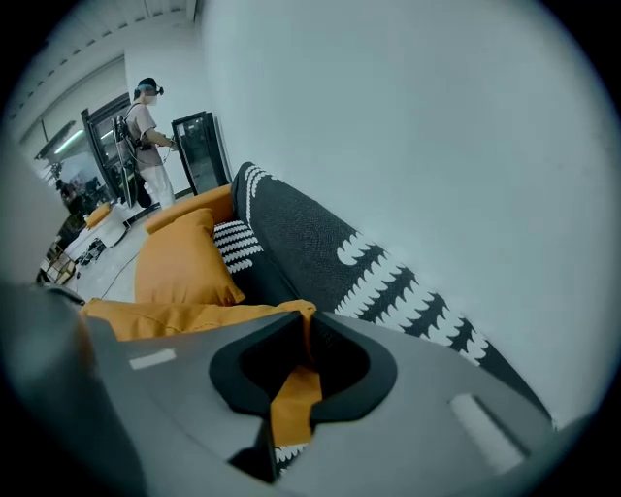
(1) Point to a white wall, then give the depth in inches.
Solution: [408, 127], 5 inches
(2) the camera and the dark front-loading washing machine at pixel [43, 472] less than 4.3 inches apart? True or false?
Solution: No dark front-loading washing machine visible
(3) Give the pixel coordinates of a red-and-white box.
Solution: No red-and-white box visible
